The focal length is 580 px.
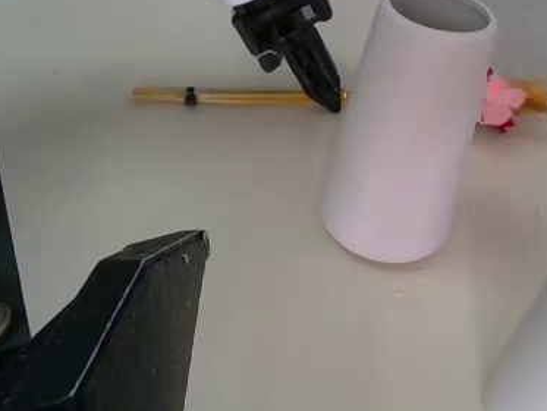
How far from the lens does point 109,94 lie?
439 mm

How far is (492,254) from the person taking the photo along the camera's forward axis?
1.164 feet

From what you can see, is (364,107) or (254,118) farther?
(254,118)

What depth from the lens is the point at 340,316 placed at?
315mm

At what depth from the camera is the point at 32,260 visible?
328 mm

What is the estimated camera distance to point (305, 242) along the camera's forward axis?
35.0 centimetres

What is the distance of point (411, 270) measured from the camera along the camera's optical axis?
34.0cm

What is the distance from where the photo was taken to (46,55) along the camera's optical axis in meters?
0.469

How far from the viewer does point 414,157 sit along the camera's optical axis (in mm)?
283

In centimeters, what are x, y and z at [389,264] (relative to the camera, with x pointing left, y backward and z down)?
(-6.9, -34.2, 3.5)

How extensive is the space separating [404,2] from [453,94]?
0.177 ft

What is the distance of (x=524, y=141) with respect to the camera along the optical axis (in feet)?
1.459

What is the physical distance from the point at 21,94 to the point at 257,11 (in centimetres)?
18.4

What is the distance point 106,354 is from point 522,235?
1.165 ft

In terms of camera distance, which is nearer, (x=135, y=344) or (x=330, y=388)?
(x=135, y=344)

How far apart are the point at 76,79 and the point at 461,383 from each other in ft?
1.128

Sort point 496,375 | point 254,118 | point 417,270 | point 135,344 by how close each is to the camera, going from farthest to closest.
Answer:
point 254,118, point 417,270, point 496,375, point 135,344

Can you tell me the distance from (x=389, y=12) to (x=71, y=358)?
236 mm

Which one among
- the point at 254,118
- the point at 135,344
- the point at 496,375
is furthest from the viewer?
the point at 254,118

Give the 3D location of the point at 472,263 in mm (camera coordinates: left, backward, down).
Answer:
(-124, -349, 36)

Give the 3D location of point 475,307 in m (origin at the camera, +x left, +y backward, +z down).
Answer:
(-0.117, -0.325, 0.059)

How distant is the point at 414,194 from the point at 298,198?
97mm
